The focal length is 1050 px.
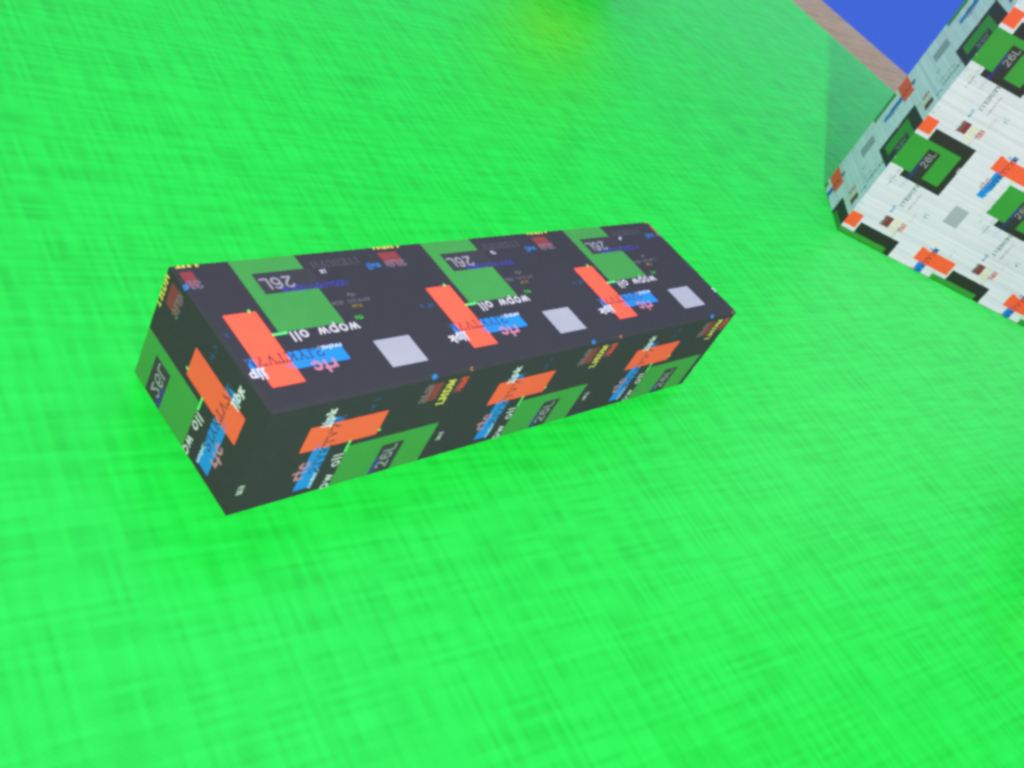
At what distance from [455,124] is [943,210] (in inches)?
10.73

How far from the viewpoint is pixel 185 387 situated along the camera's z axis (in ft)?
0.825

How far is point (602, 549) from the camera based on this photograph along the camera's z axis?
0.301 metres

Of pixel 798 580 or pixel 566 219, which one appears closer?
pixel 798 580

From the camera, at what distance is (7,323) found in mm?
262

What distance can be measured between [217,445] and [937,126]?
1.394 ft

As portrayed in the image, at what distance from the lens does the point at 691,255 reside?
46.6 cm

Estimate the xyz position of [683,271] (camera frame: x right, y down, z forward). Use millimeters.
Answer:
(59, -39, 365)

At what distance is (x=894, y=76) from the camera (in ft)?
17.093

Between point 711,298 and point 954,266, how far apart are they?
27.8cm

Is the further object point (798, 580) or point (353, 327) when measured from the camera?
point (798, 580)

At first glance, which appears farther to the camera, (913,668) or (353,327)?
(913,668)

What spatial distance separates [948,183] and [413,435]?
0.386 m

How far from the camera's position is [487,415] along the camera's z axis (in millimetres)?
298

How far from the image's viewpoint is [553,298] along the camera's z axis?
0.314 meters

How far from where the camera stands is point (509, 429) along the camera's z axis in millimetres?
316

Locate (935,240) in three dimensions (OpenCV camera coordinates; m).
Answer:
(0.228, -0.077, 0.567)
